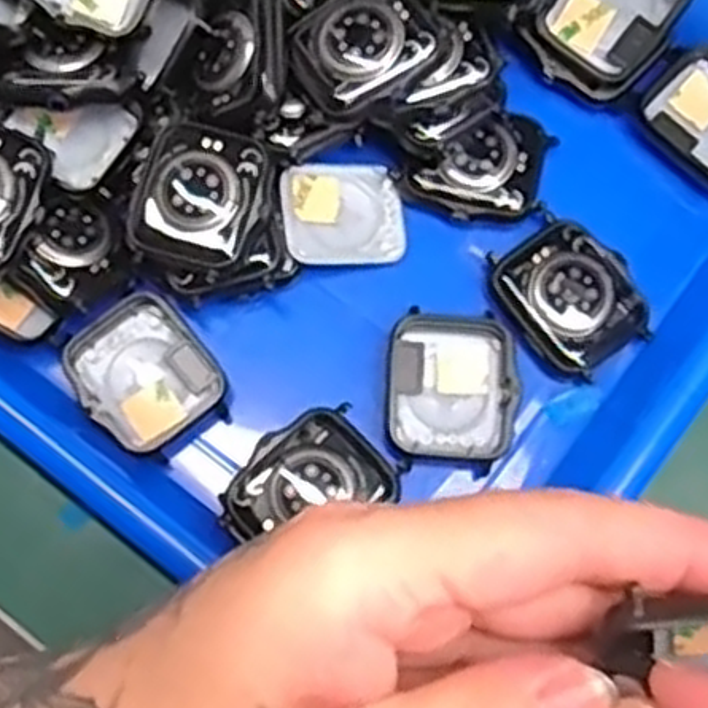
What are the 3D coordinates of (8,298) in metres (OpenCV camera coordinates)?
(-0.107, -0.017, 0.318)

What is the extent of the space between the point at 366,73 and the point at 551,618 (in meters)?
0.168

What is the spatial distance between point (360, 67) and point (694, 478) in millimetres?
159

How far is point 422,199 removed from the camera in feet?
1.088

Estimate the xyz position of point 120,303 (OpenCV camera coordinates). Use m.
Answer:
(-0.071, -0.016, 0.314)

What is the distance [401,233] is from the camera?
333 mm

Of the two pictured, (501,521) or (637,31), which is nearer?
(501,521)

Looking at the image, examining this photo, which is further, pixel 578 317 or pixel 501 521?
pixel 578 317

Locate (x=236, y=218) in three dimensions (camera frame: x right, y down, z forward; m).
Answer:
(-0.035, -0.040, 0.304)

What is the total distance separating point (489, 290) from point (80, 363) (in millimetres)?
127

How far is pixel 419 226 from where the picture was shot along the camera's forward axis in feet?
1.089

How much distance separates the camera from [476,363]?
1.056ft

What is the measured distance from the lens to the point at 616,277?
32.3 cm

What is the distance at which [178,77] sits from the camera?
320 millimetres

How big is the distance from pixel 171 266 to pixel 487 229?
0.324ft

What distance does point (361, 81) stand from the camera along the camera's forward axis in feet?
1.000

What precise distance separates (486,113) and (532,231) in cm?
3.9

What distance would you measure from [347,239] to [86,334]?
85 millimetres

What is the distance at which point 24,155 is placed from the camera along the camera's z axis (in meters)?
0.300

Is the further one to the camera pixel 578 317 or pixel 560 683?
pixel 578 317

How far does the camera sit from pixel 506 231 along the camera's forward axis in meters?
0.330
